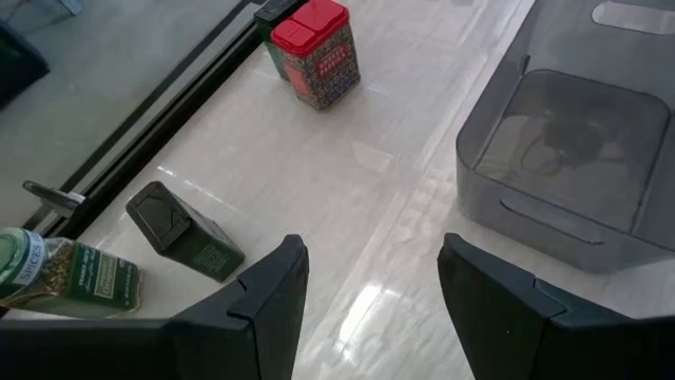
- Sliding the camera sideways to get the green-lidded spice jar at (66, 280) out of the shot quickest, which way should it move, right or left?
- Right.
- If this photo were printed as a transparency, would the green-lidded spice jar appear on the left or right when viewed face-up?
- Left.
